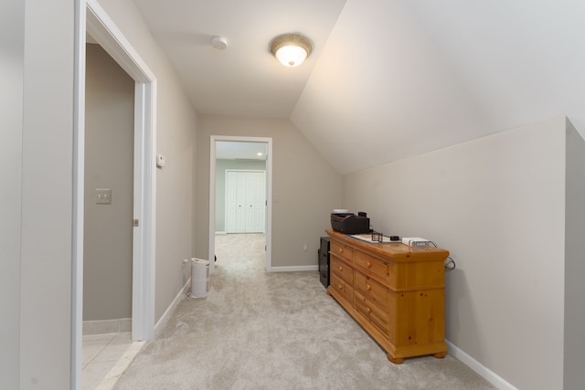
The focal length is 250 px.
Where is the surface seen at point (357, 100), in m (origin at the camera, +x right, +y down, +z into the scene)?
(0.61, -0.88, 2.29)

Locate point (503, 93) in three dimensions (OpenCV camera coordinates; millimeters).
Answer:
(1146, -552, 1335)

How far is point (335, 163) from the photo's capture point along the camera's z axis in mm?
3896

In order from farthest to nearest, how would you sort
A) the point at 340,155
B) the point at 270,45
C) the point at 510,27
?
the point at 340,155, the point at 270,45, the point at 510,27

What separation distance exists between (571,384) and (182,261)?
121 inches

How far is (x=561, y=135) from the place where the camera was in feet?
3.93

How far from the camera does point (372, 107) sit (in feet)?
7.28

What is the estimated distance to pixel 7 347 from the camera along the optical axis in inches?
32.9

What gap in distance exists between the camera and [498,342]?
1470 millimetres

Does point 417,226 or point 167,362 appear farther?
point 417,226

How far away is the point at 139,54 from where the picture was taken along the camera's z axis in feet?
5.70

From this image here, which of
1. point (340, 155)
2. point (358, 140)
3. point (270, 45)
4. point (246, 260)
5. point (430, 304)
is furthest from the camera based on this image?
point (246, 260)

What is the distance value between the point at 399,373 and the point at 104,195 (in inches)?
100

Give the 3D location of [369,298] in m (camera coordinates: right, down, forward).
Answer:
(0.65, 0.87, 2.06)

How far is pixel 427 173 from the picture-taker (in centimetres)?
211

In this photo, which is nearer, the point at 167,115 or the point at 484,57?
the point at 484,57

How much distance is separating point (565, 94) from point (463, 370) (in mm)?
1686

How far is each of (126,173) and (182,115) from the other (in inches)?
43.4

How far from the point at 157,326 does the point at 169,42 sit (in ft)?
7.80

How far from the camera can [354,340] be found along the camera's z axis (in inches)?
77.2

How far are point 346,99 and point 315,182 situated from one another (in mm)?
1749

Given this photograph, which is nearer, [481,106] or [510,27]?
[510,27]

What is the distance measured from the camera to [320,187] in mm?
3996
